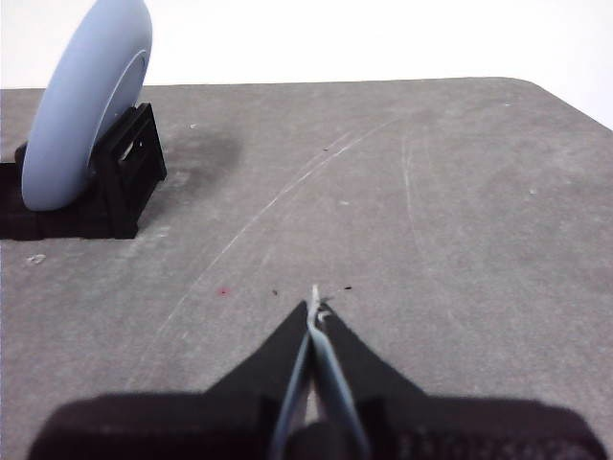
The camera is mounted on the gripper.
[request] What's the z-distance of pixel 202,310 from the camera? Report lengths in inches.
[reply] about 11.6 in
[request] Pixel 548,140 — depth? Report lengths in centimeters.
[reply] about 53.3 cm
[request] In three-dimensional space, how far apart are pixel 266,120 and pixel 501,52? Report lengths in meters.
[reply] about 0.422 m
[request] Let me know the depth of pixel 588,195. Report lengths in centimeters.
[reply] about 42.1 cm
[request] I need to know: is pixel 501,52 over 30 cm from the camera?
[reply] yes
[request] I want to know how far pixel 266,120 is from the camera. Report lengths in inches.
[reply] about 23.7 in
